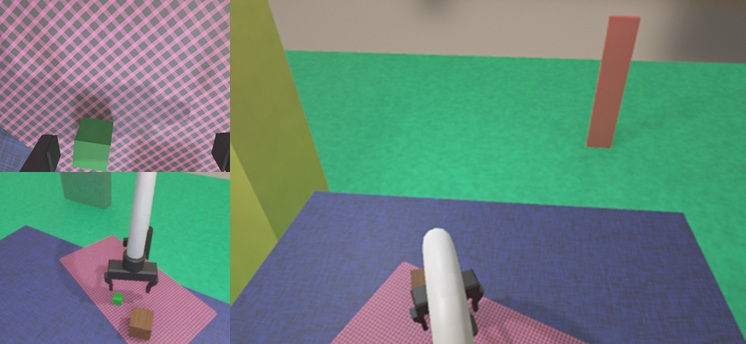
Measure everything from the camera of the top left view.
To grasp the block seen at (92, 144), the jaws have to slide left.
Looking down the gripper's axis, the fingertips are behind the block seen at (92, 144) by 1.0 cm.
